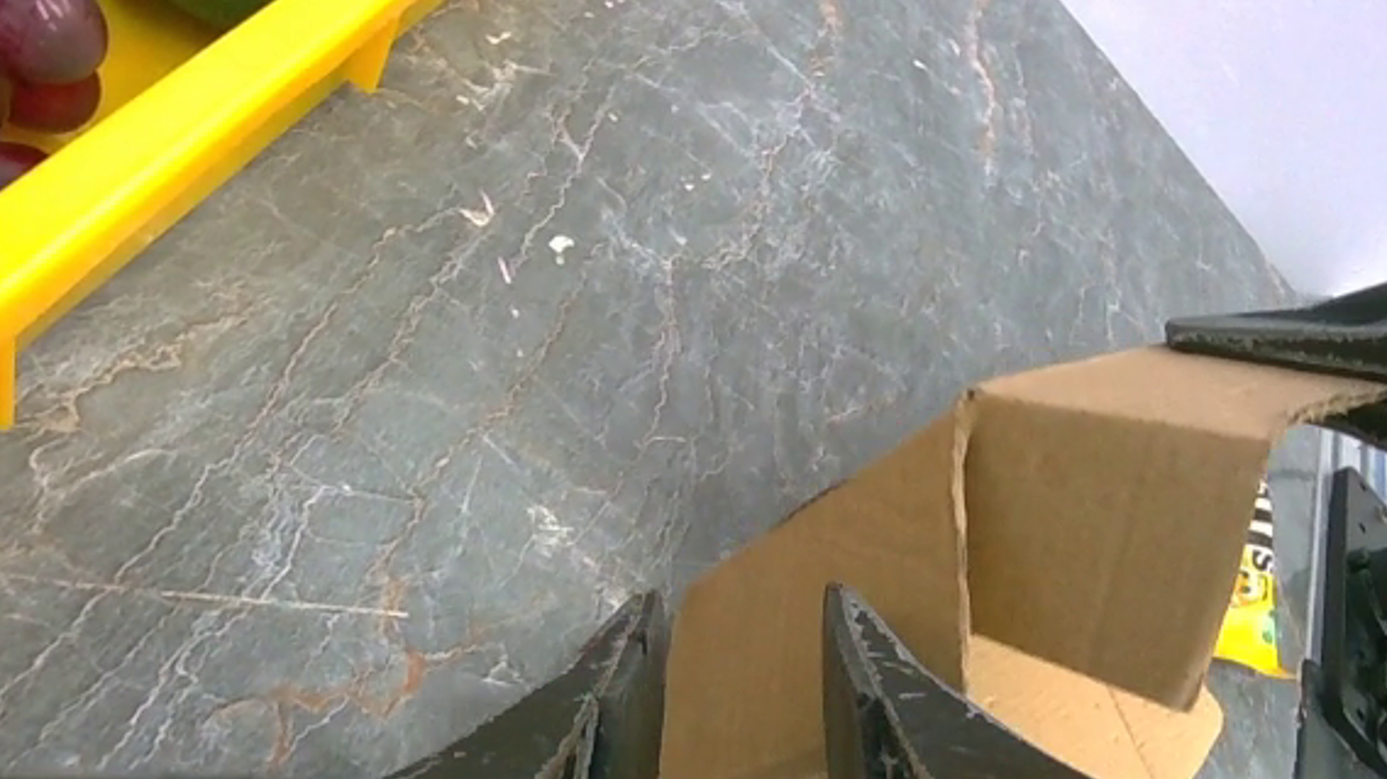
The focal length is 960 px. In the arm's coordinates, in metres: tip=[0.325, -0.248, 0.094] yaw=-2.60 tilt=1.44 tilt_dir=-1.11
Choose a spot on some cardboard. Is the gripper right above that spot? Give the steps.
Cardboard: at (1046, 543)
Where the gripper would land: (533, 750)
Offset right in the image ≈ 0.036 m
Offset up in the image ≈ 0.010 m
Image right, in the arm's axes = (cos(yaw), sin(yaw)) = (cos(-2.60), sin(-2.60)) = (-0.857, -0.516)
Image up, in the arm's axes = (-sin(yaw), cos(yaw)) = (0.516, -0.857)
Move = offset right × image right + offset up × image up = 0.036 × (-0.857, -0.516) + 0.010 × (0.516, -0.857) = (-0.026, -0.027) m
New position = tip + move = (0.325, -0.248) + (-0.026, -0.027) = (0.299, -0.275) m
Distance to move = √((-0.026)² + (-0.027)²) = 0.037 m
Lined up (within 0.02 m)? 0.037 ≥ 0.02, so no
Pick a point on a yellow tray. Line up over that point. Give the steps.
Yellow tray: at (199, 98)
Where the gripper would land: (533, 750)
Offset right in the image ≈ -0.095 m
Offset up in the image ≈ 0.077 m
Image right, in the arm's axes = (cos(yaw), sin(yaw)) = (cos(-2.60), sin(-2.60)) = (-0.857, -0.516)
Image up, in the arm's axes = (-sin(yaw), cos(yaw)) = (0.516, -0.857)
Move = offset right × image right + offset up × image up = -0.095 × (-0.857, -0.516) + 0.077 × (0.516, -0.857) = (0.121, -0.017) m
New position = tip + move = (0.325, -0.248) + (0.121, -0.017) = (0.446, -0.265) m
Distance to move = √(0.121² + (-0.017)²) = 0.122 m
Already lined up (within 0.02 m)? 0.122 ≥ 0.02, so no
